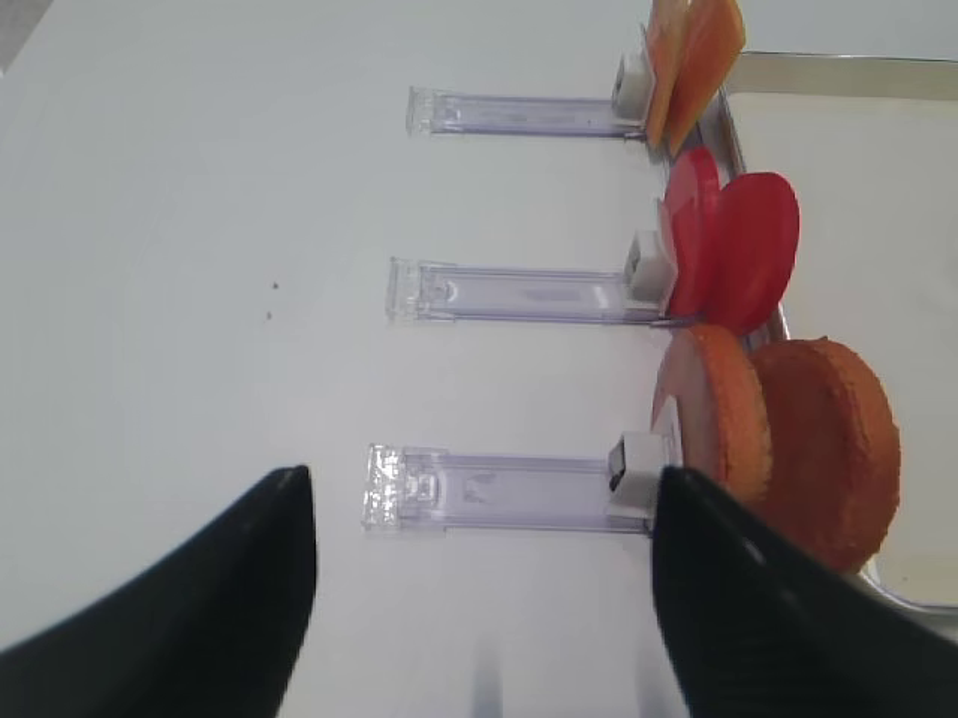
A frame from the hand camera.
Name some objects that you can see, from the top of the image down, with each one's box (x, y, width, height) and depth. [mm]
1. white plastic block: [612, 49, 42, 75]; 456 mm
2. beige tray: [717, 52, 241, 564]; 472 mm
3. clear plastic rail: [407, 87, 238, 52]; 485 mm
4. red round disc: [663, 147, 57, 170]; 350 mm
5. red round disc: [704, 172, 95, 163]; 335 mm
6. white plastic block: [626, 230, 51, 74]; 369 mm
7. clear plastic rail: [386, 257, 303, 69]; 398 mm
8. brown round disc: [653, 325, 119, 179]; 255 mm
9. brown round disc: [751, 340, 150, 233]; 254 mm
10. white plastic block: [609, 398, 74, 118]; 296 mm
11. clear plastic rail: [362, 444, 289, 90]; 332 mm

